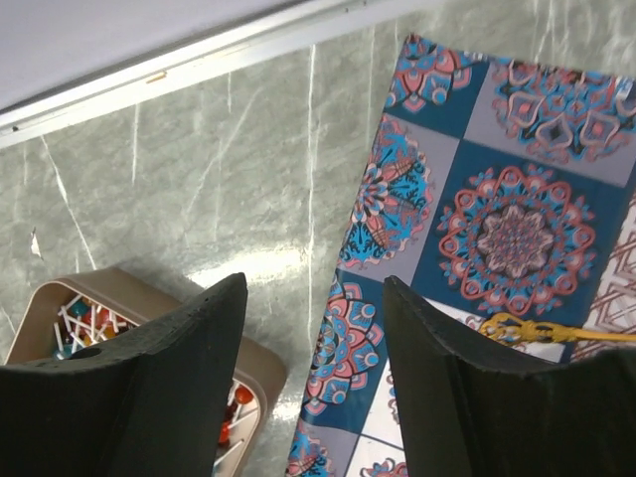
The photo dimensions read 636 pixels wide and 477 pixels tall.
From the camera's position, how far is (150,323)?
3.78 inches

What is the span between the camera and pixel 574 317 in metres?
0.273

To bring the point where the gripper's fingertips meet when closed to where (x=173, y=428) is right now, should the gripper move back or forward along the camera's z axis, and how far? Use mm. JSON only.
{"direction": "back", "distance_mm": 67}

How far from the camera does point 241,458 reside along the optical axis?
0.896 feet

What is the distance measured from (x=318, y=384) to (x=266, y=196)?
0.485 feet

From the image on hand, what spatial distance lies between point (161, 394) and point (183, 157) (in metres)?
0.264

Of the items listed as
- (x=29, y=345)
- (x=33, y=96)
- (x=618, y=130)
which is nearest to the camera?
(x=618, y=130)

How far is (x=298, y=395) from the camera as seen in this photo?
0.995ft

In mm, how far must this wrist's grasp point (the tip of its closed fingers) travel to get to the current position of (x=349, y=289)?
145

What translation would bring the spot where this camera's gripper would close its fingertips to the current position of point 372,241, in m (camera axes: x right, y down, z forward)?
(0.039, -0.015, 0.140)

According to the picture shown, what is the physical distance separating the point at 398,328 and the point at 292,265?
0.196m

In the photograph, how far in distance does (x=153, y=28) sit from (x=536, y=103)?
0.291m

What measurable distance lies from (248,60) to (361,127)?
102 millimetres

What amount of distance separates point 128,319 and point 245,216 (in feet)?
0.359

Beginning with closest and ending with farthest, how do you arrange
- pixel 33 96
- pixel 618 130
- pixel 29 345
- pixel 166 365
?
1. pixel 166 365
2. pixel 618 130
3. pixel 29 345
4. pixel 33 96

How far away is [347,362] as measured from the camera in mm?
294

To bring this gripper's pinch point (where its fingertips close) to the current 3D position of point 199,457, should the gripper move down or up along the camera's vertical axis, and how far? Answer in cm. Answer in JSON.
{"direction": "down", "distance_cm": 3.8}

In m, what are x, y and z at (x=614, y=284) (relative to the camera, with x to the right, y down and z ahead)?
(0.201, 0.033, 0.269)

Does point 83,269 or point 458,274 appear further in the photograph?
point 83,269

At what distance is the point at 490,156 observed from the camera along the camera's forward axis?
0.909 ft

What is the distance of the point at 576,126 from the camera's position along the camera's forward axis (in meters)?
0.268

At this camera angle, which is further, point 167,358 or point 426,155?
point 426,155

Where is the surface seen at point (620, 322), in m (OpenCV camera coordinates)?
(0.206, 0.060, 0.269)

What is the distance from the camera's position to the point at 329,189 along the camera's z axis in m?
0.294

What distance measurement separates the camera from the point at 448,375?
0.065 metres

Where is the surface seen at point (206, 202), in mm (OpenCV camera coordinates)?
(-94, -27, 309)
